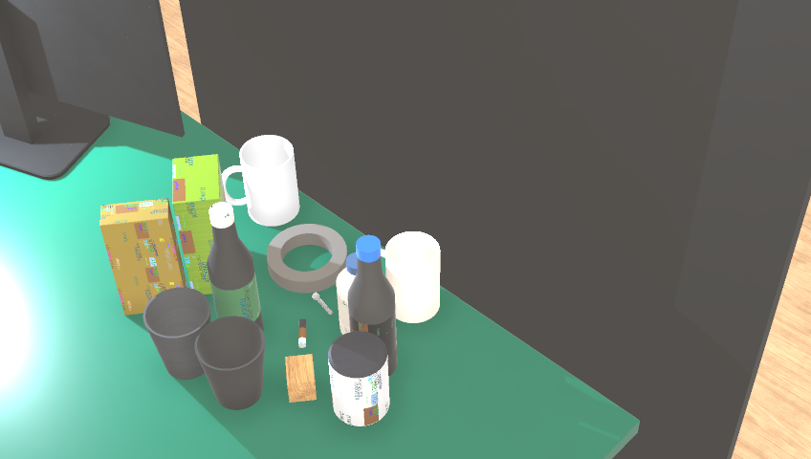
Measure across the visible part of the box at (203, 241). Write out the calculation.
Actual size ≈ 20.1 cm
Edge pixels: (195, 157), (208, 294)
Apparent size = sqrt((208 - 195)^2 + (294 - 157)^2) = 138 px
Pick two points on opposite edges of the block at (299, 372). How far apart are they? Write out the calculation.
Actual size ≈ 5.8 cm
Edge pixels: (298, 356), (302, 401)
Apparent size = sqrt((302 - 298)^2 + (401 - 356)^2) = 45 px
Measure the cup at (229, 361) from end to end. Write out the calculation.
Actual size ≈ 11.9 cm
Edge pixels: (229, 316), (229, 408)
Apparent size = 408 - 316 = 92 px
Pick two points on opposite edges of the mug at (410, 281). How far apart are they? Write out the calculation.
Actual size ≈ 12.6 cm
Edge pixels: (410, 231), (410, 322)
Apparent size = 322 - 231 = 91 px
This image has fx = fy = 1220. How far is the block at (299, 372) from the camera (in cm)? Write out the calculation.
Depth = focal length * actual size / apparent size = 1220 * 5.8 / 45 = 157.2 cm
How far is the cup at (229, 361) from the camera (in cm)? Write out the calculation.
Depth = focal length * actual size / apparent size = 1220 * 11.9 / 92 = 157.8 cm
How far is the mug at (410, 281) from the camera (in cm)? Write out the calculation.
Depth = focal length * actual size / apparent size = 1220 * 12.6 / 91 = 168.9 cm
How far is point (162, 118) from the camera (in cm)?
180.8
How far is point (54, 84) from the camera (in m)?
1.86
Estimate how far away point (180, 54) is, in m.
3.40
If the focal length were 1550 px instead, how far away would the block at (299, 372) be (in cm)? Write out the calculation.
Depth = focal length * actual size / apparent size = 1550 * 5.8 / 45 = 199.8 cm
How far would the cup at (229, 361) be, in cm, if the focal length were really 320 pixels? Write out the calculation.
Depth = focal length * actual size / apparent size = 320 * 11.9 / 92 = 41.4 cm
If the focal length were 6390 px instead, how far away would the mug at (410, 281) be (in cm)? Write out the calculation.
Depth = focal length * actual size / apparent size = 6390 * 12.6 / 91 = 884.8 cm
